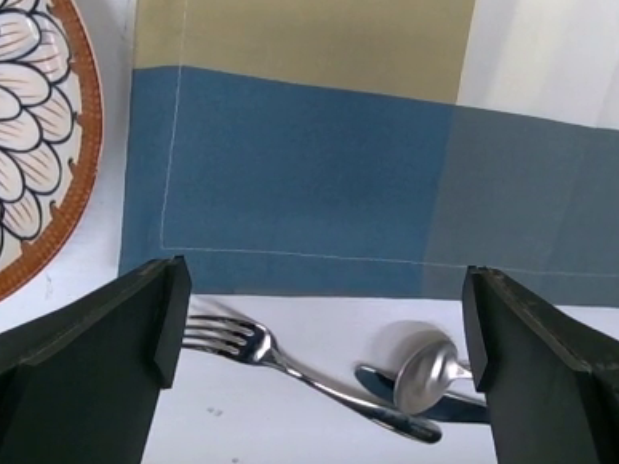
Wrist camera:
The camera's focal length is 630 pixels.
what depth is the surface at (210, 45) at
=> 28.0 cm.
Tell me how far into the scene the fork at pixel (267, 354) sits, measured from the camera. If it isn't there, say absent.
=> 35.7 cm.
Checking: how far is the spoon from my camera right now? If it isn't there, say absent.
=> 36.3 cm.
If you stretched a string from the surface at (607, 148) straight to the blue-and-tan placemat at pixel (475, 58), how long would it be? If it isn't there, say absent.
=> 9.7 cm.
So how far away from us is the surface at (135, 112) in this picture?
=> 28.7 cm.
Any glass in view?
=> No.
